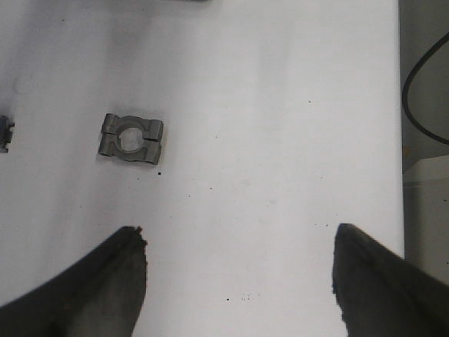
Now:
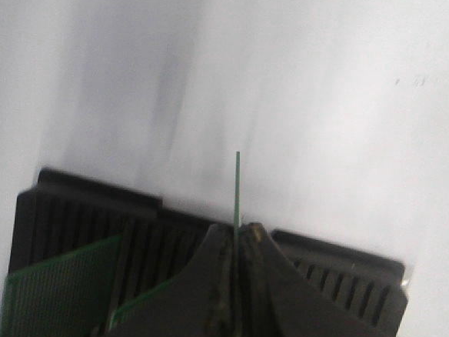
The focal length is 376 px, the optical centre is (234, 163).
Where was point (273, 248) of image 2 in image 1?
on the gripper
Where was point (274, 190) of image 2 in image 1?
out of view
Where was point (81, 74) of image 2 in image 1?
out of view
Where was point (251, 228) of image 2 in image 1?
on the gripper
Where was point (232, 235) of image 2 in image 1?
on the gripper
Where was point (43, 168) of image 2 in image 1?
out of view
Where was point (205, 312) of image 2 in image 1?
on the gripper
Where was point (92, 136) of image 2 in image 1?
out of view
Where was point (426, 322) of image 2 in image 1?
out of view
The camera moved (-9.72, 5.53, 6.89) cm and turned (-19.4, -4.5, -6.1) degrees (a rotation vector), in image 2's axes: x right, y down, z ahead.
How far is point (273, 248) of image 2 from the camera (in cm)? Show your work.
In image 1: it moves with the camera, so can't triangulate
Depth by eye ≈ 10.5 cm
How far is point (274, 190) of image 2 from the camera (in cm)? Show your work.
In image 1: out of view, so can't triangulate
Depth by eye ≈ 27.0 cm
